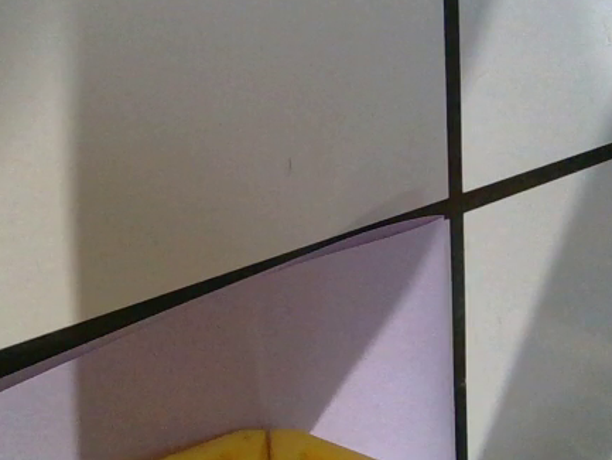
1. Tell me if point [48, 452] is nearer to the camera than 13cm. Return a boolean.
True
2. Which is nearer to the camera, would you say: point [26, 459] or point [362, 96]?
Point [26, 459]
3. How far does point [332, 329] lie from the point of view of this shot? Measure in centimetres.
9.6cm
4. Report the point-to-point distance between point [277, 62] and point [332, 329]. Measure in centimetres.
4.4cm
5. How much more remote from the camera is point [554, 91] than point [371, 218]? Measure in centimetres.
2.5cm
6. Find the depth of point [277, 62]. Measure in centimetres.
8.1cm
